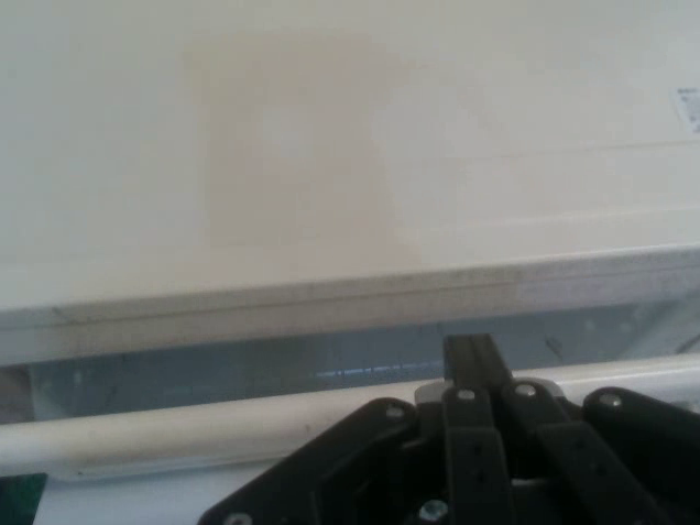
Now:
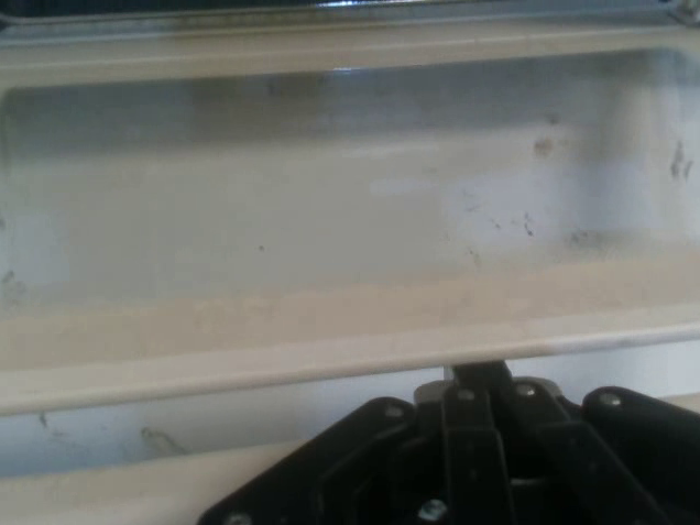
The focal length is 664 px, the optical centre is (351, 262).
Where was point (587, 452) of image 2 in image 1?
on the gripper
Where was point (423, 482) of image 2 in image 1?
moved
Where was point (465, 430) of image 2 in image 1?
on the gripper
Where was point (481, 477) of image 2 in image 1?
on the gripper
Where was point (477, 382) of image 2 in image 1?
on the gripper
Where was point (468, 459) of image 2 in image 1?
on the gripper
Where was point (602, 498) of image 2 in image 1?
on the gripper
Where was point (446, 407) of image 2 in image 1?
on the gripper
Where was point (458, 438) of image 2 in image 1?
on the gripper
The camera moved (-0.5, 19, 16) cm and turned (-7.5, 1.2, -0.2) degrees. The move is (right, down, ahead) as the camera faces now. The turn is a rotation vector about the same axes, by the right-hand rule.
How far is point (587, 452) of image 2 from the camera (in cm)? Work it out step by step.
Match in image 1: it moves with the camera, so can't triangulate
Depth by eye ≈ 10.9 cm
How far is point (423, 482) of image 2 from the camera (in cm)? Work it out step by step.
Match in image 1: it moved, so can't triangulate
Depth by eye ≈ 13.1 cm
